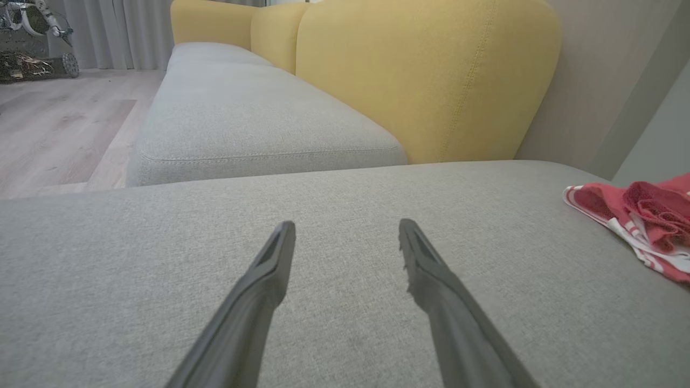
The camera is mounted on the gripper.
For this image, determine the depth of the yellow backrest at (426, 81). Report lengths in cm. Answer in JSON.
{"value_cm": 60.5}
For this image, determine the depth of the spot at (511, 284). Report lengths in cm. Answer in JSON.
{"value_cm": 19.6}
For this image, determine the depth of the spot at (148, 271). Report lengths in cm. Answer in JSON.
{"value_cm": 17.0}
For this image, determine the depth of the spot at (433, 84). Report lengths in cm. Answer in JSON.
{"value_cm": 59.0}
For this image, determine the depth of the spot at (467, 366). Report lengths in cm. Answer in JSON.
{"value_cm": 5.7}
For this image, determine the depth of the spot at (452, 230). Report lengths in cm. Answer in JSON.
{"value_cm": 24.7}
